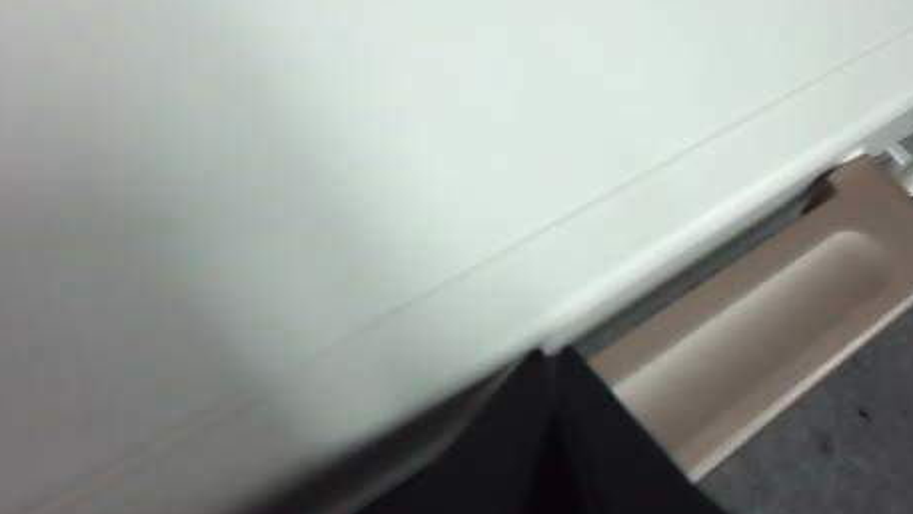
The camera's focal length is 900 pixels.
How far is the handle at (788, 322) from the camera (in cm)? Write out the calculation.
True size ≈ 2.3 cm
Endpoints: (737, 259), (828, 370)
Size in the image = √((828 − 737)² + (370 − 259)²) = 144 px
Depth = focal length × true size ÷ size in the image = 900 × 2.3 ÷ 144 = 14.4 cm
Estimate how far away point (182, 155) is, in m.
0.124
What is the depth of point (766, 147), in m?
0.144
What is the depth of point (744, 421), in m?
0.139
